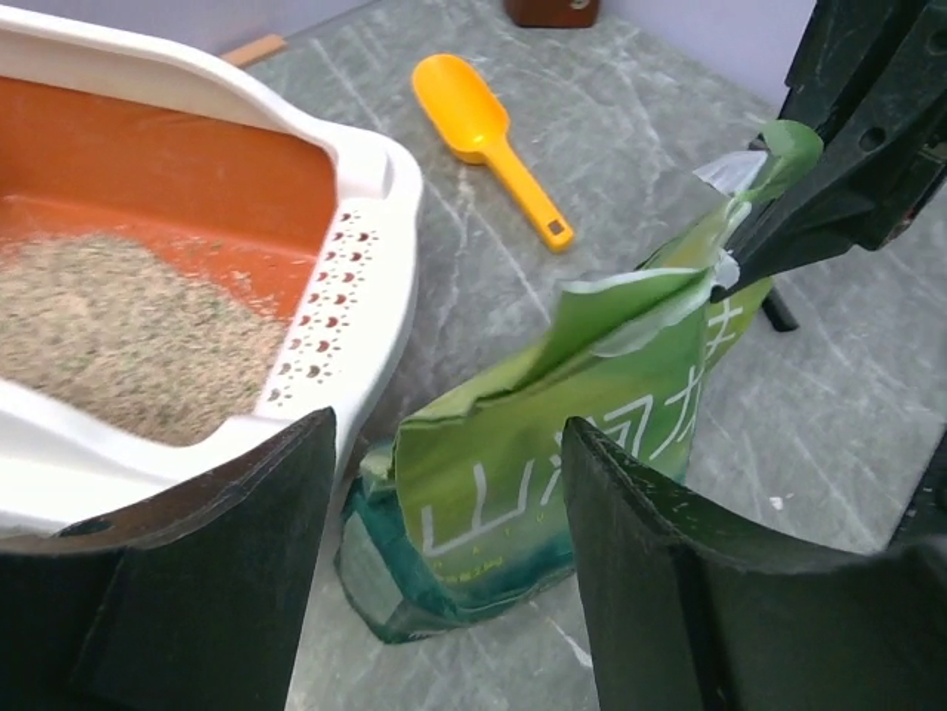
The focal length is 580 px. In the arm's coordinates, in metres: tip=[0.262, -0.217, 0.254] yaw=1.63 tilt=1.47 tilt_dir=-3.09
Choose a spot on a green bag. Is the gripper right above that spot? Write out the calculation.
Green bag: at (455, 533)
Going straight down, the gripper lands at: (444, 455)
Offset right in the picture ≈ 0.006 m
Offset up in the picture ≈ -0.011 m
Picture right, in the arm's axes = (cos(yaw), sin(yaw)) = (cos(1.63), sin(1.63)) = (-0.059, 0.998)
Picture up, in the arm's axes = (-sin(yaw), cos(yaw)) = (-0.998, -0.059)
Move = offset right * picture right + offset up * picture up = 0.006 * (-0.059, 0.998) + (-0.011) * (-0.998, -0.059) = (0.011, 0.007) m
Target = tip + move = (0.262, -0.217) + (0.011, 0.007) = (0.273, -0.210) m
Length of the move = sqrt(0.011^2 + 0.007^2) = 0.013 m
Lined up (within 0.02 m)? 0.013 < 0.02, so yes
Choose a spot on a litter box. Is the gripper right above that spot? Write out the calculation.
Litter box: at (136, 137)
Going straight down, the gripper lands at: (444, 455)
Offset right in the picture ≈ -0.226 m
Offset up in the picture ≈ 0.289 m
Picture right, in the arm's axes = (cos(yaw), sin(yaw)) = (cos(1.63), sin(1.63)) = (-0.059, 0.998)
Picture up, in the arm's axes = (-sin(yaw), cos(yaw)) = (-0.998, -0.059)
Move = offset right * picture right + offset up * picture up = -0.226 * (-0.059, 0.998) + 0.289 * (-0.998, -0.059) = (-0.275, -0.243) m
Target = tip + move = (0.262, -0.217) + (-0.275, -0.243) = (-0.013, -0.460) m
Length of the move = sqrt((-0.275)^2 + (-0.243)^2) = 0.367 m
Lined up (within 0.02 m)? 0.367 >= 0.02, so no
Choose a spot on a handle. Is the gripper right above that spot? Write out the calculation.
Handle: at (500, 156)
Going straight down, the gripper lands at: (444, 455)
Offset right in the picture ≈ 0.044 m
Offset up in the picture ≈ 0.361 m
Picture right, in the arm's axes = (cos(yaw), sin(yaw)) = (cos(1.63), sin(1.63)) = (-0.059, 0.998)
Picture up, in the arm's axes = (-sin(yaw), cos(yaw)) = (-0.998, -0.059)
Move = offset right * picture right + offset up * picture up = 0.044 * (-0.059, 0.998) + 0.361 * (-0.998, -0.059) = (-0.363, 0.023) m
Target = tip + move = (0.262, -0.217) + (-0.363, 0.023) = (-0.101, -0.194) m
Length of the move = sqrt((-0.363)^2 + 0.023^2) = 0.364 m
Lined up (within 0.02 m)? 0.364 >= 0.02, so no
